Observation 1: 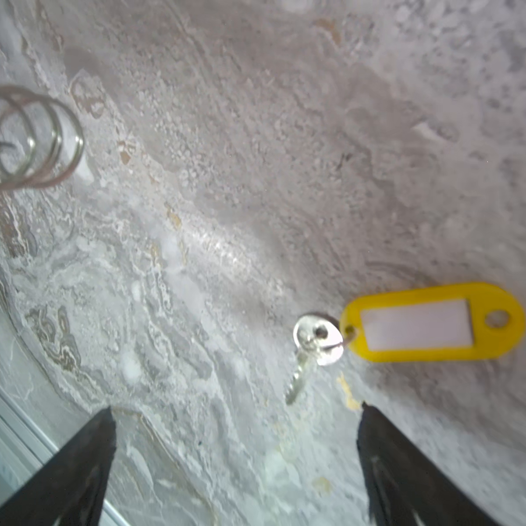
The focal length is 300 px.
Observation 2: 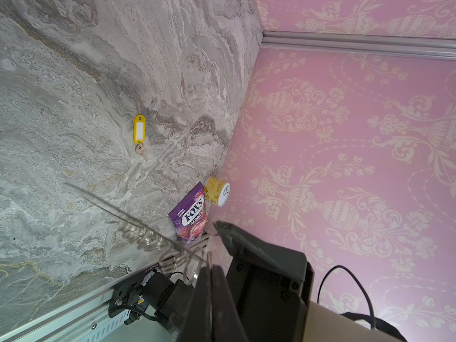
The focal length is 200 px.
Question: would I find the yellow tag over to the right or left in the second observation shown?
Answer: left

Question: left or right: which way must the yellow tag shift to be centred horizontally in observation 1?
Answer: left

